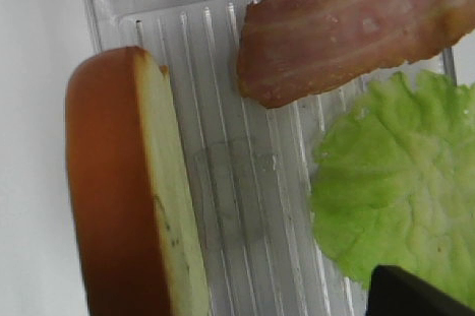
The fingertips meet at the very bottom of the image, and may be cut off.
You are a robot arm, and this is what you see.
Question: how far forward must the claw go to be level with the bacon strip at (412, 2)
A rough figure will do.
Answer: 11 cm

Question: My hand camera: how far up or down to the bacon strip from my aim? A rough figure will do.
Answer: Up 6 cm

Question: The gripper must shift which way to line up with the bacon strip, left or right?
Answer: Right

